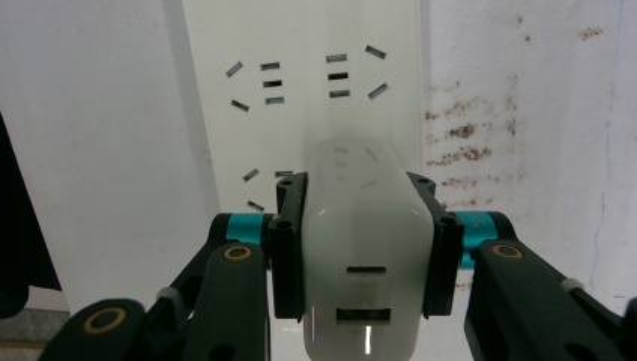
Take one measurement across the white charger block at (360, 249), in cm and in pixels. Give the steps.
Physical size ≈ 2.9 cm
Opposite edges: (302, 249), (430, 249)
Size in the image = 430 − 302 = 128 px
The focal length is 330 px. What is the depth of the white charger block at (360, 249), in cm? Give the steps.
Distance = focal length × physical size ÷ size in the image = 330 × 2.9 ÷ 128 = 7.5 cm
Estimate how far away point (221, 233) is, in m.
0.082
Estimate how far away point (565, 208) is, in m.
0.150
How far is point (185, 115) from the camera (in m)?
0.164
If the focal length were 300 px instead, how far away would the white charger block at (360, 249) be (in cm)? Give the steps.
Distance = focal length × physical size ÷ size in the image = 300 × 2.9 ÷ 128 = 6.8 cm
